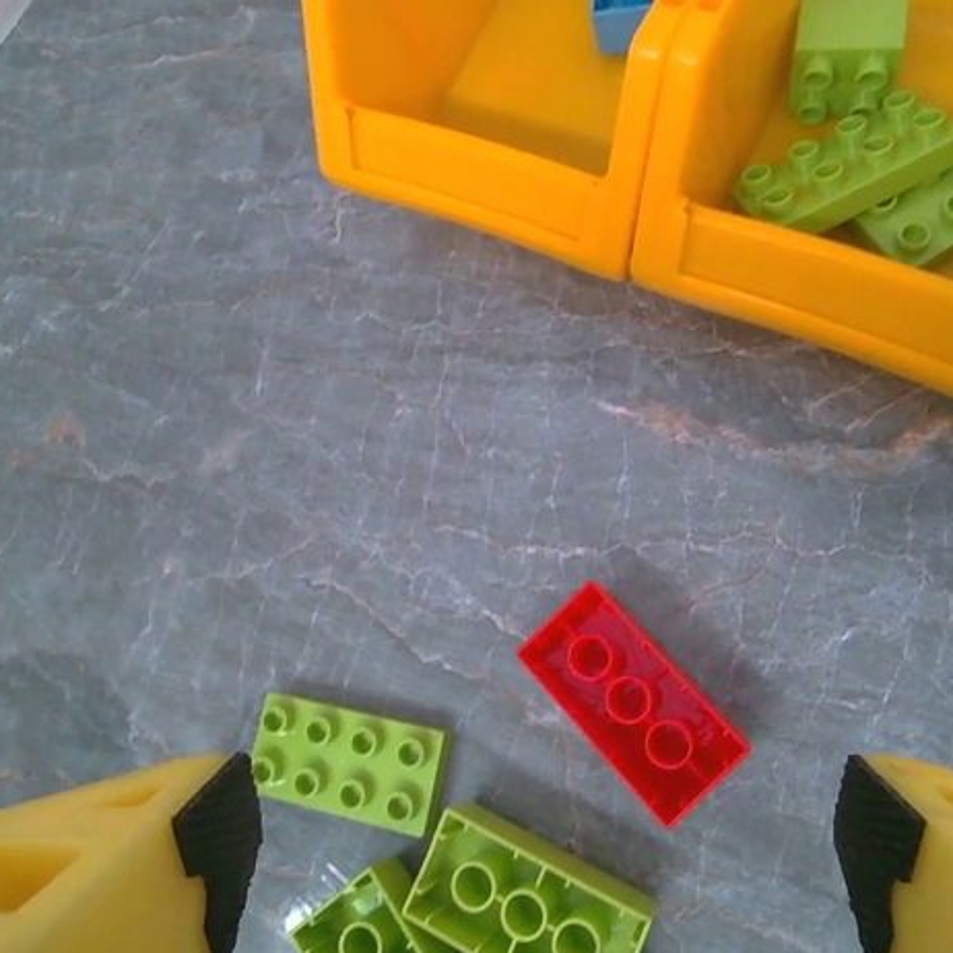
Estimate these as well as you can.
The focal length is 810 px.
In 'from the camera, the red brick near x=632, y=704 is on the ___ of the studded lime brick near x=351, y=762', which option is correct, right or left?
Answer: right
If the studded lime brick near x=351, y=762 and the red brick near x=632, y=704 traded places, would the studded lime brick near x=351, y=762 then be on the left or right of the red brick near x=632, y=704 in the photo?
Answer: right
